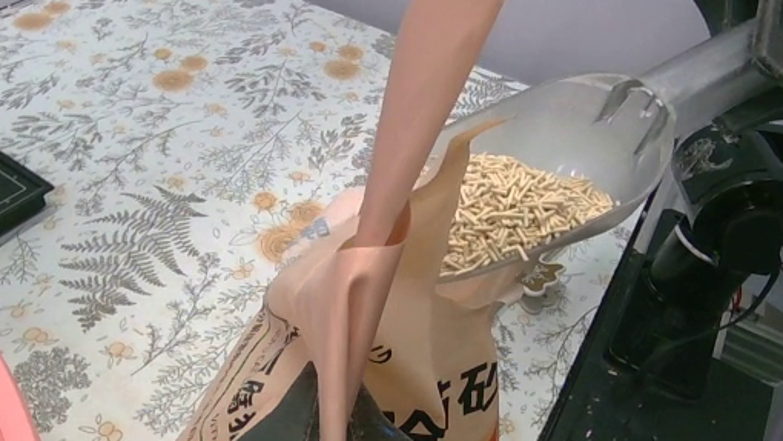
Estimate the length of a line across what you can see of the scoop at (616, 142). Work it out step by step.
True size ~ 5.2 cm
Opposite edges: (588, 75), (642, 202)
Size in pixels = sqrt((642 - 588)**2 + (202 - 75)**2) = 138 px
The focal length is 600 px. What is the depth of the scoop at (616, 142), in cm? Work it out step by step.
Depth = focal length * true size / size in pixels = 600 * 5.2 / 138 = 22.6 cm
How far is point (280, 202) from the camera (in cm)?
51.8
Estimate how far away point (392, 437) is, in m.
0.10
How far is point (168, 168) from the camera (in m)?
0.53
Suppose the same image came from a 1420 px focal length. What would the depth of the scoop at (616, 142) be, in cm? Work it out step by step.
Depth = focal length * true size / size in pixels = 1420 * 5.2 / 138 = 53.5 cm
